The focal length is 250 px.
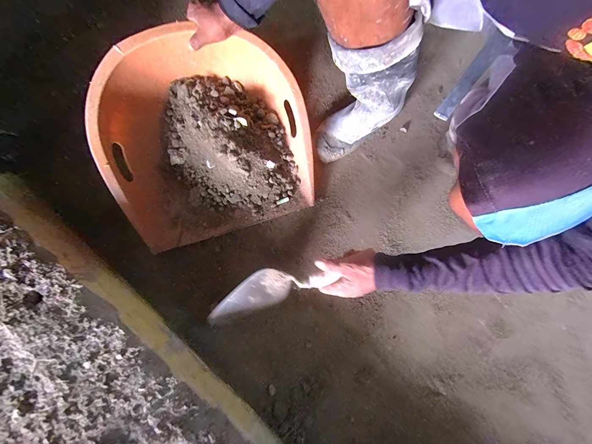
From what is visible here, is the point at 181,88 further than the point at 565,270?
Yes

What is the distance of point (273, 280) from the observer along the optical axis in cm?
47.4

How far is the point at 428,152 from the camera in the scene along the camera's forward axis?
610mm

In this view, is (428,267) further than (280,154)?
No

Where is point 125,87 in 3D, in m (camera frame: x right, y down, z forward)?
(-0.345, -0.273, 0.512)

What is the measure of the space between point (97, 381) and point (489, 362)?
2.364 feet

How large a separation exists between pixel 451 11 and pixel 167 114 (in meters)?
0.576

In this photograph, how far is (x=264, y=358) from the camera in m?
0.523

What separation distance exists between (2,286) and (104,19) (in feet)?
2.519

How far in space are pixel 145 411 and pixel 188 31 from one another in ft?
2.224

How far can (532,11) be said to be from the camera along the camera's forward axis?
0.806ft

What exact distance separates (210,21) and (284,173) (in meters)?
0.308

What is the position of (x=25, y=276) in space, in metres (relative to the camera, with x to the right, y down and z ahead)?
(-0.452, 0.092, 0.423)

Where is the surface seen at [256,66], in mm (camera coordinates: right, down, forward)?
(-86, -336, 548)

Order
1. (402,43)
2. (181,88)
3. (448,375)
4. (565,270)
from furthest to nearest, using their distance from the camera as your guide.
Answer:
1. (181,88)
2. (448,375)
3. (402,43)
4. (565,270)

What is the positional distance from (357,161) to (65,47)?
0.869 m

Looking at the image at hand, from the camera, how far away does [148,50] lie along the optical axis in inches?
19.46

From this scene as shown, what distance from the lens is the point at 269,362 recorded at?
20.52 inches

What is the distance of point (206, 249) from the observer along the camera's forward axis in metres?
0.561

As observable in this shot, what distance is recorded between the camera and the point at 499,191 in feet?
0.759

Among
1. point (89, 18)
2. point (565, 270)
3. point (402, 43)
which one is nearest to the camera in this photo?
point (565, 270)

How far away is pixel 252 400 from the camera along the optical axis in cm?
49.8

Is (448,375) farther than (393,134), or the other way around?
(393,134)
